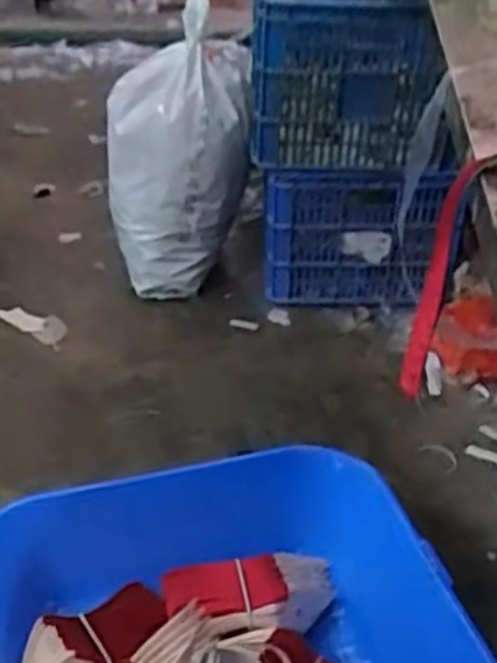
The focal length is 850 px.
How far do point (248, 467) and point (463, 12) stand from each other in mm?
670

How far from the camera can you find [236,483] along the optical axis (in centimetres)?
121.8

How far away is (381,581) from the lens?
1204 millimetres

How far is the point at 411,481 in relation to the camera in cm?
151.5

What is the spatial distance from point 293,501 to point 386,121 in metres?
0.791

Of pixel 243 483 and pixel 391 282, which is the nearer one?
pixel 243 483

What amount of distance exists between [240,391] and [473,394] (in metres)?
0.435

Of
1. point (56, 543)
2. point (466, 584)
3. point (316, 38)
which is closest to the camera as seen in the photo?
point (56, 543)

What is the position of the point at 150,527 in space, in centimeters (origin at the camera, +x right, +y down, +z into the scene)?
(-14.1, 28.3, 120.1)

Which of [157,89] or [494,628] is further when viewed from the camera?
[157,89]

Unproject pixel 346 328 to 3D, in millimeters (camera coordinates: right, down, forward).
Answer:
(204, -3, 1809)

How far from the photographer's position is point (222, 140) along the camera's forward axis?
5.541 ft

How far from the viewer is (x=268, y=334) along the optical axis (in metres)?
1.802

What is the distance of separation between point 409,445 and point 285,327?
0.387 m

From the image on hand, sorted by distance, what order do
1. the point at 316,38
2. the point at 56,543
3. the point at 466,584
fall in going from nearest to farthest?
the point at 56,543
the point at 466,584
the point at 316,38

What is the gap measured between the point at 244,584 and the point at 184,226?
889 millimetres

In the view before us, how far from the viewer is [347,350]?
69.07 inches

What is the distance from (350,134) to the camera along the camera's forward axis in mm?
1683

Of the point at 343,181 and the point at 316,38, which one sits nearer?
the point at 316,38

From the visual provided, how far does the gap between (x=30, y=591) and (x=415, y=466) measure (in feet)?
2.401

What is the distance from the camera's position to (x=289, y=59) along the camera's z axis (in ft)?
5.189

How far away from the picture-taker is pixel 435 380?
1.650 m

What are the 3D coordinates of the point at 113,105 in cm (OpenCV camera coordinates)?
(-28.5, -47.2, 182.5)
